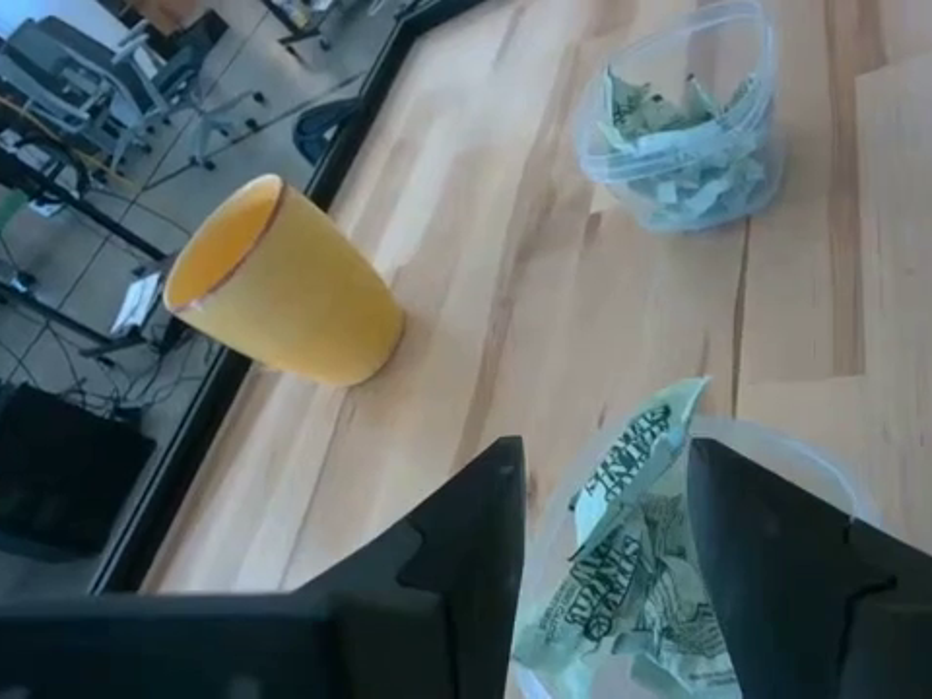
Counting only the direction the gripper points, the orange cup at pixel [276, 288] is ahead of the jaw tips by 19.3cm.
The sideways correction needed to align the end effector with the orange cup at pixel [276, 288] is 14.1cm left.
